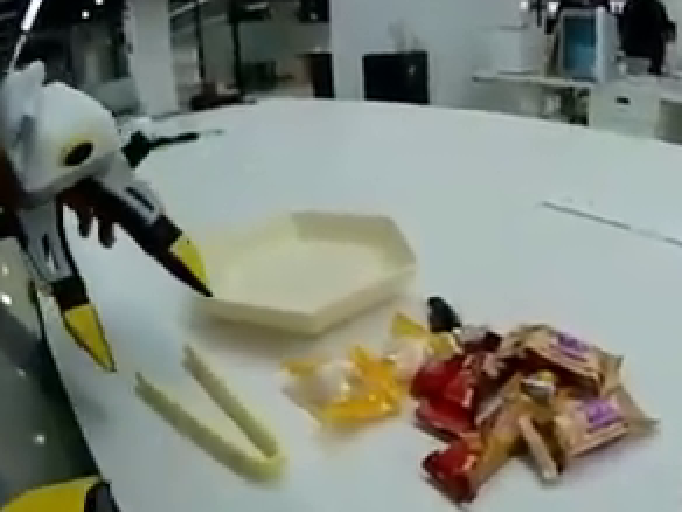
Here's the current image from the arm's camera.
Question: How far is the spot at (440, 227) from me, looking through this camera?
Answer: Estimated at 56.8 cm.

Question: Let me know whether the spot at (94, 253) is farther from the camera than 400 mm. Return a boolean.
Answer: True

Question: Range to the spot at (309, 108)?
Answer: Close to 162.6 cm.

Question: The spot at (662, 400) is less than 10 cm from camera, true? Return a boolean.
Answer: False

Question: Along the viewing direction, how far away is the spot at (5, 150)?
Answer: It's 26.4 cm away.

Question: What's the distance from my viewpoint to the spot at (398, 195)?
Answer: It's roughly 69.4 cm from the lens.

